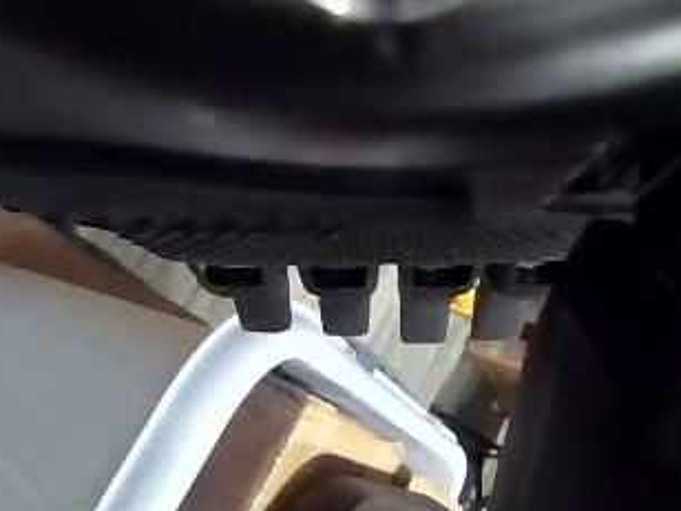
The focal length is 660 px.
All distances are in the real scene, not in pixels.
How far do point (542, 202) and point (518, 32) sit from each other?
1.5cm

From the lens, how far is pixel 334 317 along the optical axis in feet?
0.478

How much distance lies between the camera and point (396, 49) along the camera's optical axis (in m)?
0.049

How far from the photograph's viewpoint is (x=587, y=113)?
0.163ft

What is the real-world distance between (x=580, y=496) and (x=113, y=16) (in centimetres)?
4.8

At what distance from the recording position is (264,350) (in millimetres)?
298

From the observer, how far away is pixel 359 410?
1.172 ft

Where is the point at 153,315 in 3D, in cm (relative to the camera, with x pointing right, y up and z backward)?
(-9.1, -3.0, -32.9)

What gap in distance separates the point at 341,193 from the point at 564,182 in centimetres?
1.8

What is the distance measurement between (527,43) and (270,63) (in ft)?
0.058

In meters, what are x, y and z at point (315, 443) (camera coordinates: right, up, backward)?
(-0.014, -0.097, -0.333)

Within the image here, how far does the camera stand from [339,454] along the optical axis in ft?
1.141

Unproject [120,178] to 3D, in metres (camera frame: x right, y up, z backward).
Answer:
(-0.018, 0.006, -0.059)

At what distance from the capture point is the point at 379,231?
0.232ft

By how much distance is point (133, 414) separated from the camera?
0.297m

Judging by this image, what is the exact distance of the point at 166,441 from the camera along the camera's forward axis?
0.280 metres

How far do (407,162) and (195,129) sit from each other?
1.6 centimetres

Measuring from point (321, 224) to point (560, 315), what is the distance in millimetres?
25
